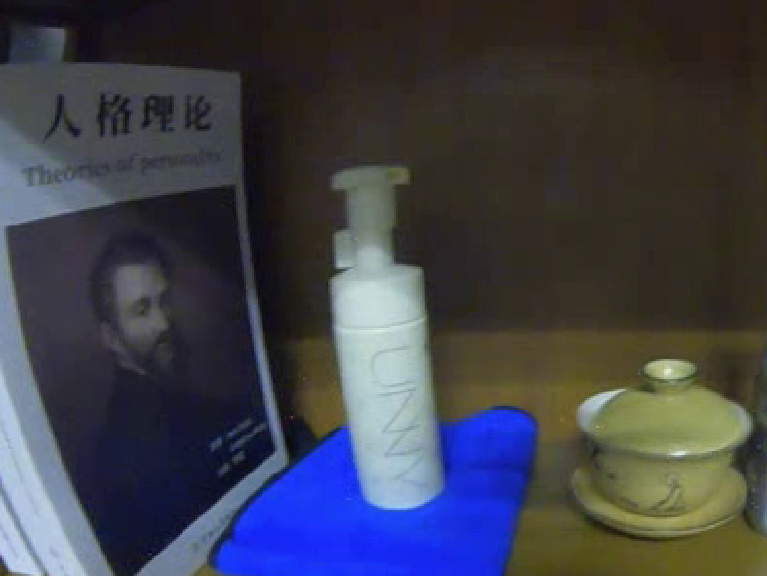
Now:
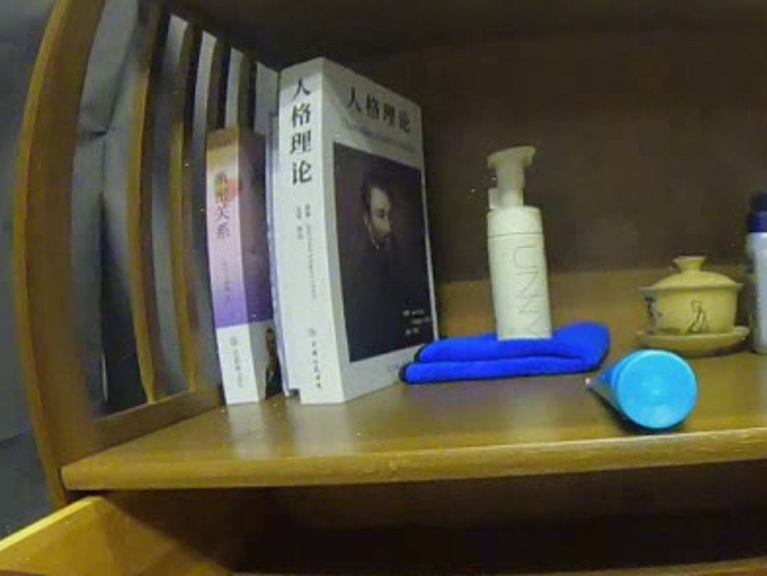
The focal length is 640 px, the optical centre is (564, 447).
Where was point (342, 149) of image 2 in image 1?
[31, 231]
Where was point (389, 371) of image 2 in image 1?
[194, 555]
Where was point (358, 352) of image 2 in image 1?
[130, 561]
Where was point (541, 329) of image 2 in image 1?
[421, 481]
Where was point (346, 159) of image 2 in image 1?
[44, 245]
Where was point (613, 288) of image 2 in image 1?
[552, 360]
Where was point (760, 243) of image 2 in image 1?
out of view
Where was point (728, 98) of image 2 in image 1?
[764, 63]
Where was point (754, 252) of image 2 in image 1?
out of view
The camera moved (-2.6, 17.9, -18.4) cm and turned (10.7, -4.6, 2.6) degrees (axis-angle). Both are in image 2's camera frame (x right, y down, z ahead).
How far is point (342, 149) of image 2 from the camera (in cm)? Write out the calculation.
Match in image 1: (31, 231)
Lens distortion: too large to triangulate
Estimated depth ≈ 36.5 cm
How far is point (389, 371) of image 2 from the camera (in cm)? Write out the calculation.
Match in image 1: (194, 555)
Lens distortion: too large to triangulate
Estimated depth ≈ 44.4 cm
